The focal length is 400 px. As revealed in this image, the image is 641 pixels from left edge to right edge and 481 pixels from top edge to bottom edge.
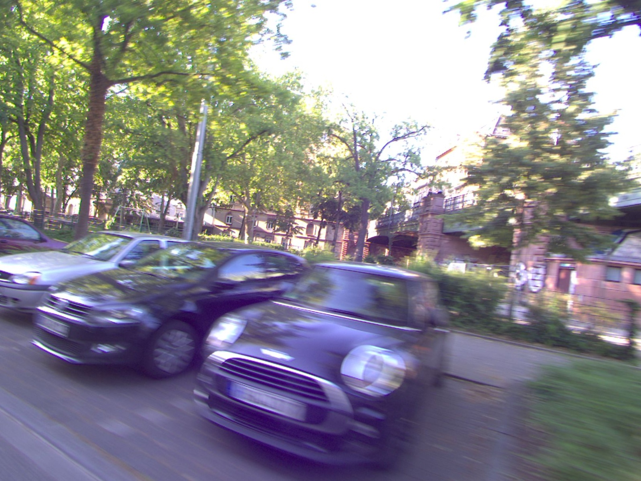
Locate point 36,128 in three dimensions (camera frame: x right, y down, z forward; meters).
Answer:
(-16.85, -6.38, 23.74)

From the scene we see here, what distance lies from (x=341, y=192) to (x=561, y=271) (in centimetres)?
2712

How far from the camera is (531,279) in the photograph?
2031cm

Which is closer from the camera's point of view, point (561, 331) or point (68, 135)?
point (561, 331)

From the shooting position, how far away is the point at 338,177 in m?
37.7

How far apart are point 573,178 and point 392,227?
41207 mm

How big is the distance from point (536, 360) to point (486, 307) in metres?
3.12

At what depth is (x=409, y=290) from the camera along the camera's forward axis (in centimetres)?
397

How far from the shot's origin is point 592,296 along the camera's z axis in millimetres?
16534

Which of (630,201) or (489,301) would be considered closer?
(489,301)

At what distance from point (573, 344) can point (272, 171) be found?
87.9ft

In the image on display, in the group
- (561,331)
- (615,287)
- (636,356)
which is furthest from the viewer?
(615,287)

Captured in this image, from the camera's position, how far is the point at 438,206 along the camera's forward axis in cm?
3456

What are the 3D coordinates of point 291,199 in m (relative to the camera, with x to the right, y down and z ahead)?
(-3.12, -4.31, 43.35)

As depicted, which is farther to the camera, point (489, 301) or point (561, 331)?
point (489, 301)

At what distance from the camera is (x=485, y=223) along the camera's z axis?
1243 cm

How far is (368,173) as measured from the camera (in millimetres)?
33992

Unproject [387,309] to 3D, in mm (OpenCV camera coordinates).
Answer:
(762, 754, 4473)

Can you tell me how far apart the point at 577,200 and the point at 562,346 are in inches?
131

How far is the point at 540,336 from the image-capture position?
9431 millimetres

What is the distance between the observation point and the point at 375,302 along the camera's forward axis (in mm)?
5515

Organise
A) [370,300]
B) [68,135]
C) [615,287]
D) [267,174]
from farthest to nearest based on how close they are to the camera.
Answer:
[267,174], [68,135], [615,287], [370,300]

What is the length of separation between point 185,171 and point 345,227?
33.2m
